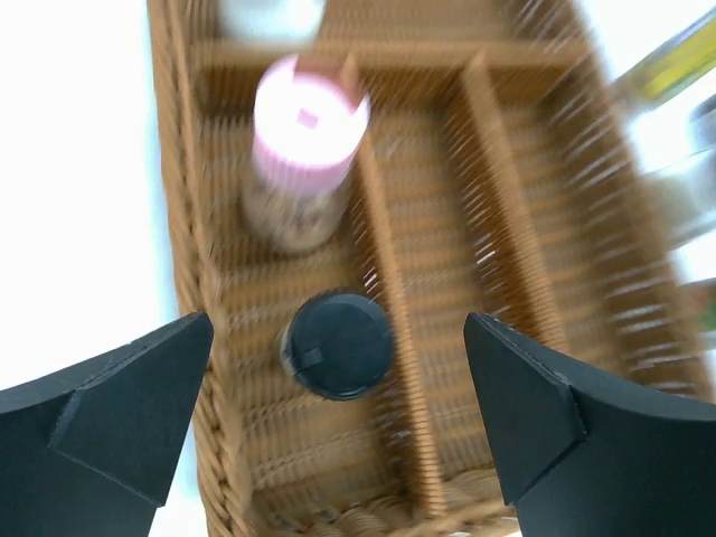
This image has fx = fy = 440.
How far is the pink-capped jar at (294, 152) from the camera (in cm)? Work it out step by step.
Real size ≈ 4.2 cm
Opposite edges: (252, 146), (351, 161)
Size in the image = √((351 - 252)² + (161 - 146)²) = 100 px
Depth = focal length × real size / size in the image = 440 × 4.2 / 100 = 18.5 cm
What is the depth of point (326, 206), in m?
0.220
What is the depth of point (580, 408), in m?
0.075
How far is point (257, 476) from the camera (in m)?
0.238
